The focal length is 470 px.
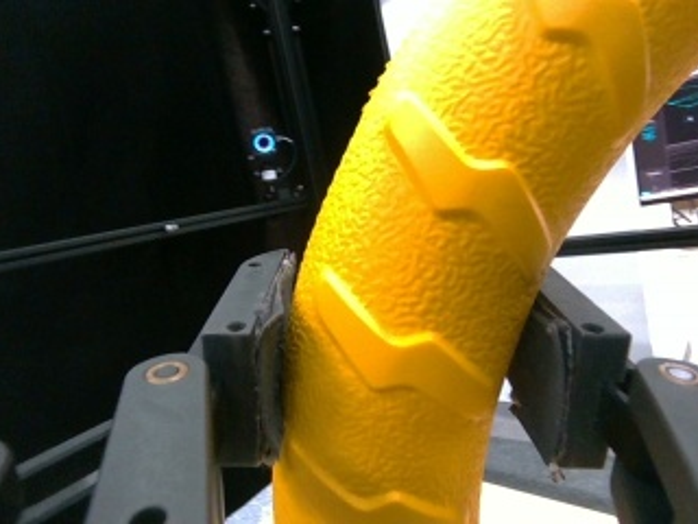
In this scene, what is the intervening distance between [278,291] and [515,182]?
0.05 meters

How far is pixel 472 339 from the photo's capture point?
0.07m

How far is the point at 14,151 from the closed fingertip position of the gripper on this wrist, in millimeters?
1207

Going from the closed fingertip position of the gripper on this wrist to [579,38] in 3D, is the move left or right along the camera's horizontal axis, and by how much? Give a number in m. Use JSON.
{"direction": "right", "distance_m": 0.019}

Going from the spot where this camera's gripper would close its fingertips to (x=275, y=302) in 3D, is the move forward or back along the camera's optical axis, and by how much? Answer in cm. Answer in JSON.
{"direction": "back", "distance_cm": 2.7}

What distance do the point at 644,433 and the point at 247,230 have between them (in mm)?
1452

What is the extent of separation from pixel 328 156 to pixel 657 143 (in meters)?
0.98

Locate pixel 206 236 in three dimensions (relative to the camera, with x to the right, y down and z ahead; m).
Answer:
(-0.409, -0.071, 1.357)

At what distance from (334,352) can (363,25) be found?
1.52m

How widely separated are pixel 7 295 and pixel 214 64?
83.1 centimetres

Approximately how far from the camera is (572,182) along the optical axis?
0.07 meters

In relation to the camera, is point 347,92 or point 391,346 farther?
point 347,92

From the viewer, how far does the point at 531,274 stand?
0.233 ft

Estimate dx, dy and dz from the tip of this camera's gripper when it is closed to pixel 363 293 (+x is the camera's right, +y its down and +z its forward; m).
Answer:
(-0.007, -0.004, -0.042)

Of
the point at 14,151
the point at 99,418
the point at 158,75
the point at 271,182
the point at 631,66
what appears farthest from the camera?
the point at 271,182

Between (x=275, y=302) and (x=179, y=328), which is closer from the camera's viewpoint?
(x=275, y=302)

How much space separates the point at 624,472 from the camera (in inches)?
2.75

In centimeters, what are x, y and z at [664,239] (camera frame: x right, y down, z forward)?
(62.7, -4.5, 93.3)

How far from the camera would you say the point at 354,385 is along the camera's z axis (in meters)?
0.07

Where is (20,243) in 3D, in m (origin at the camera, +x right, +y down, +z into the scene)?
(-0.722, -0.040, 1.037)

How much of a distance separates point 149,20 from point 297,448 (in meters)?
1.45

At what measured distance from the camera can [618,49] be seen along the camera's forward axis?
60 millimetres

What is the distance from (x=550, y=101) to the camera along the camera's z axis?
6.2 cm

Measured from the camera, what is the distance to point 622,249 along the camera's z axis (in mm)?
995

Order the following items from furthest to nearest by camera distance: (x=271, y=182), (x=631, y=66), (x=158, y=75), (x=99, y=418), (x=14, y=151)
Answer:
(x=271, y=182), (x=158, y=75), (x=99, y=418), (x=14, y=151), (x=631, y=66)

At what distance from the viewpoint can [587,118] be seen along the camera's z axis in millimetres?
63
